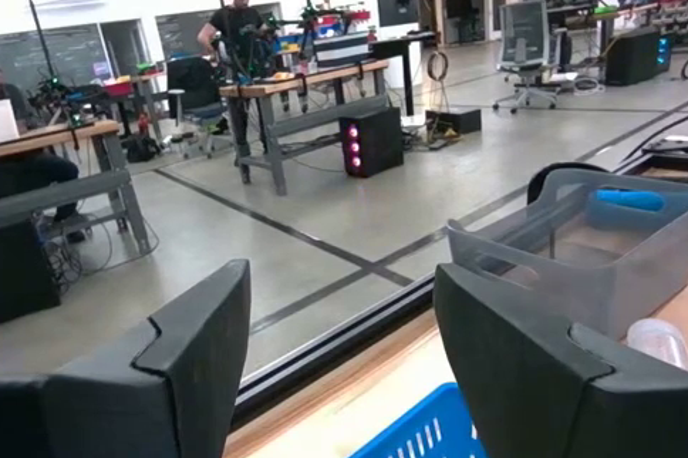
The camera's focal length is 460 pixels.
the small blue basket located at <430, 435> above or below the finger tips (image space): below
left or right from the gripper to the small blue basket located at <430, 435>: right
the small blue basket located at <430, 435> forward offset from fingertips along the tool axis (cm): 9.0
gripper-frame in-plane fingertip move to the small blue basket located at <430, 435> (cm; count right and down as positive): 5.7, 13.9
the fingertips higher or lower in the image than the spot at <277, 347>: higher
